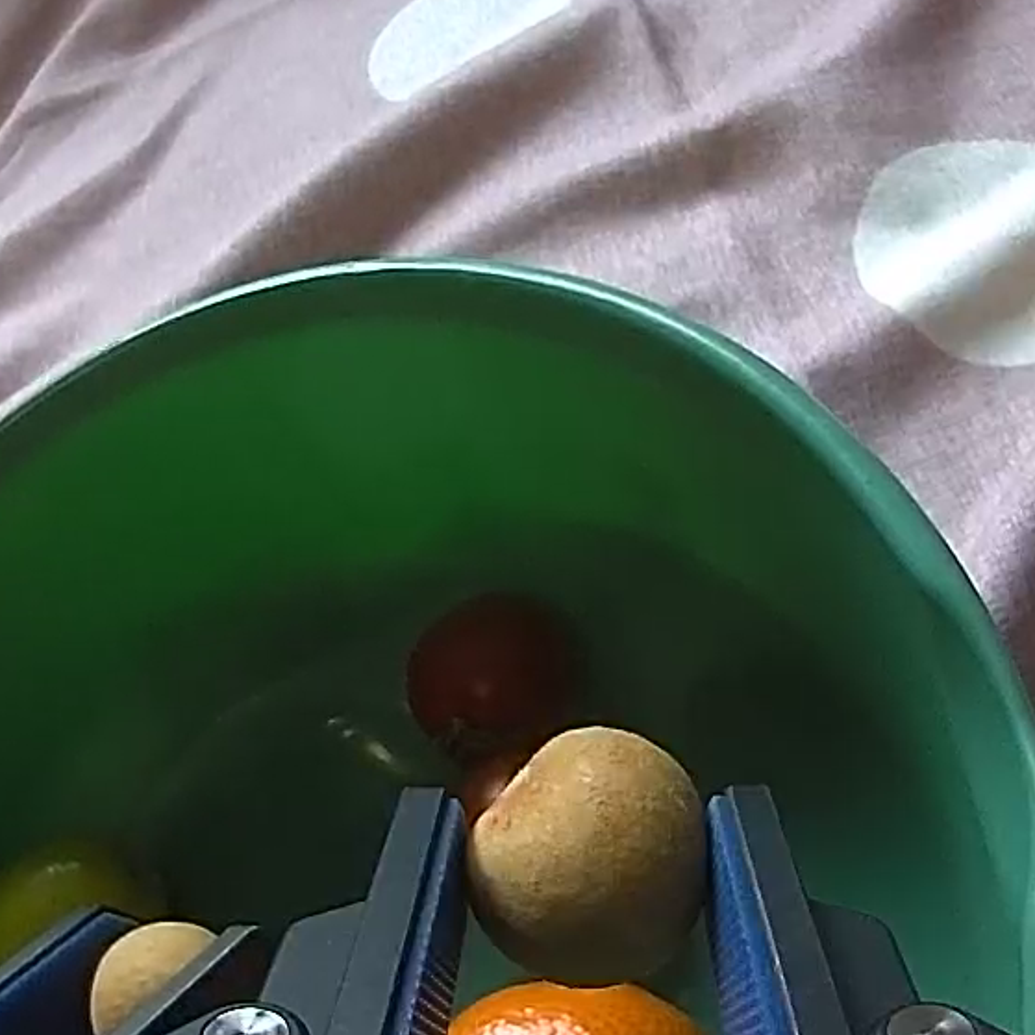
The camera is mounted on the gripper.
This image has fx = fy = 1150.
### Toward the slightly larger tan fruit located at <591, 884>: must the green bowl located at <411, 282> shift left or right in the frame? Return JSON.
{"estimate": "right"}

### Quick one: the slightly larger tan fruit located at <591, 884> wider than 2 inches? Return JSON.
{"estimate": false}

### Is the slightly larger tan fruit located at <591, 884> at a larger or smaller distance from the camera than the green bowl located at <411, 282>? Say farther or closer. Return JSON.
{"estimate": "closer"}

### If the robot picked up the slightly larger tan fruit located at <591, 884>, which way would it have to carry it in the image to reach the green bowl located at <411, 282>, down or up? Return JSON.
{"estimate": "up"}

